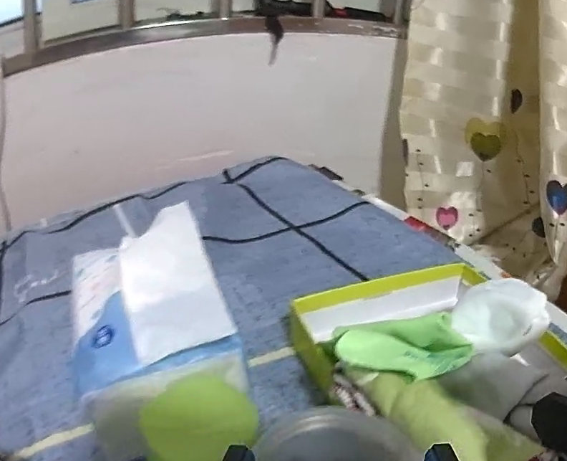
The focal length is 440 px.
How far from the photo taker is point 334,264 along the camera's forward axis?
15.16 inches

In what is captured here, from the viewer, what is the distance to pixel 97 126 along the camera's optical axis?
58.8 centimetres

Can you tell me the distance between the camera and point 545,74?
0.488 meters

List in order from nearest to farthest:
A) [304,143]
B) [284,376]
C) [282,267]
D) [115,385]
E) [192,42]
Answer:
1. [115,385]
2. [284,376]
3. [282,267]
4. [192,42]
5. [304,143]

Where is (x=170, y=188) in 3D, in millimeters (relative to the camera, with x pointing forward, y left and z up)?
(544, 141, 57)

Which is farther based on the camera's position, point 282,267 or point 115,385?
point 282,267

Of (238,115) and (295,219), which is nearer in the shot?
(295,219)

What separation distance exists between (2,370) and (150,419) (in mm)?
181

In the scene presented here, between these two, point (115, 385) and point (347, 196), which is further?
point (347, 196)

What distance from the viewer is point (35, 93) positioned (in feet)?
1.762

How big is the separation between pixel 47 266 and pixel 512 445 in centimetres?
41.8

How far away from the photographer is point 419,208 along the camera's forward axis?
2.290ft

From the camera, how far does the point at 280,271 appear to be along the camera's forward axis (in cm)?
37.4

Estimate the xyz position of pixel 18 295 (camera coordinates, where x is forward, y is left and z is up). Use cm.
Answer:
(36.0, 25.0, -4.4)

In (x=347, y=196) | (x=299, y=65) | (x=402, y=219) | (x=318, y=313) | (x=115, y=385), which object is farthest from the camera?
(x=299, y=65)

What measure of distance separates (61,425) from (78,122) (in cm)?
47.1

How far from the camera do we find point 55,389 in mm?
251

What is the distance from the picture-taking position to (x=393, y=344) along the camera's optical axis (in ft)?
0.649

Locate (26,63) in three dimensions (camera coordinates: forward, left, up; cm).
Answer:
(51.8, 36.1, 25.7)

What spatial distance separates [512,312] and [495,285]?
0.088 ft

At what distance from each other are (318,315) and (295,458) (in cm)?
14.5

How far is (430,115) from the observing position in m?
0.656

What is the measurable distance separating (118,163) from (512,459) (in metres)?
0.617
